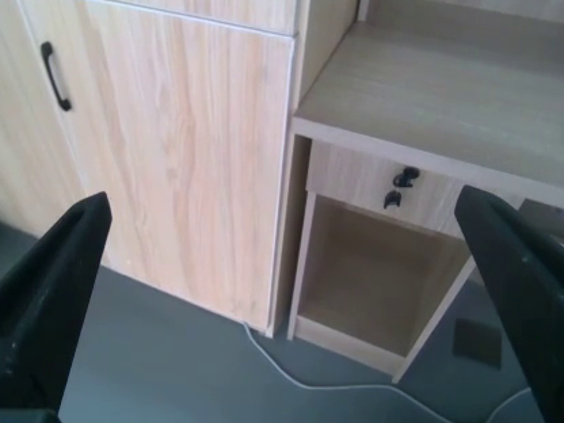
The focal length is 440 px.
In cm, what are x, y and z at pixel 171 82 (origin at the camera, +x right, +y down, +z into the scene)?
(-14.5, -17.4, 58.8)

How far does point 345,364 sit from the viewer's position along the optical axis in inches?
38.50

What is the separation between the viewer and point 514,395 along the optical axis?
3.142 feet

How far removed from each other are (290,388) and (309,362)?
7.1 centimetres

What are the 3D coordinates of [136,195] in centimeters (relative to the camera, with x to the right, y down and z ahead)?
(-25.7, -2.9, 77.9)

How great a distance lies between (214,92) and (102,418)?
0.702 m

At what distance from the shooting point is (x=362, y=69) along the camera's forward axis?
2.112 ft

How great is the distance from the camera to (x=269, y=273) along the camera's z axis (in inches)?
31.35

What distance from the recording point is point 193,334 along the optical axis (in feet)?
3.265

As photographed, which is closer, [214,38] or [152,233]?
[214,38]

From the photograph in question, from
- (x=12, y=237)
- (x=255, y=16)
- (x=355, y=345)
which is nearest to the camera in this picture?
(x=255, y=16)

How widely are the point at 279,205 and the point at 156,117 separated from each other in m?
0.223

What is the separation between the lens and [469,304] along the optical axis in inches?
42.46

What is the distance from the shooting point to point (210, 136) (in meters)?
0.627

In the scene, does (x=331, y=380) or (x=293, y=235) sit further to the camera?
(x=331, y=380)

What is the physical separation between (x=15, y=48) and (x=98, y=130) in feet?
0.551

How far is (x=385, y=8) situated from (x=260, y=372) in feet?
2.429

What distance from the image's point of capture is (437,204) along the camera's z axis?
1.953 feet

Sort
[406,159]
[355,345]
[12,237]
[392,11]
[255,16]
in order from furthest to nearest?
[12,237], [355,345], [392,11], [406,159], [255,16]

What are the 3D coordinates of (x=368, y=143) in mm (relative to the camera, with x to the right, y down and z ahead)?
(106, -84, 554)

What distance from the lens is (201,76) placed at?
0.568m

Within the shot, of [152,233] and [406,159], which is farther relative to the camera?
[152,233]

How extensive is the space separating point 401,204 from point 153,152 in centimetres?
37.8
